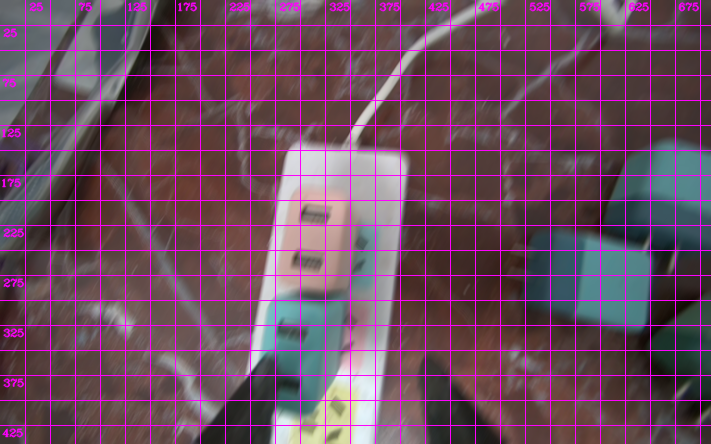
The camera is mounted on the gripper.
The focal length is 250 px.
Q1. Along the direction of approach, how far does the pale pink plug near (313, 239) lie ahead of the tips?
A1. 0.027 metres along the approach axis.

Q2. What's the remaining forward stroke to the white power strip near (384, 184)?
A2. It's 0.081 metres.

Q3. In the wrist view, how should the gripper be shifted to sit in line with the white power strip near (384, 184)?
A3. The move is 0.021 metres to the right and 0.041 metres up.

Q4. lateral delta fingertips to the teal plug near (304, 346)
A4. Best guess: 0.017 metres to the left.

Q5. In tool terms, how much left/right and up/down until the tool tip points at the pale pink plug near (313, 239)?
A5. Needs 0.014 metres to the left and 0.037 metres up to point at the pale pink plug near (313, 239).

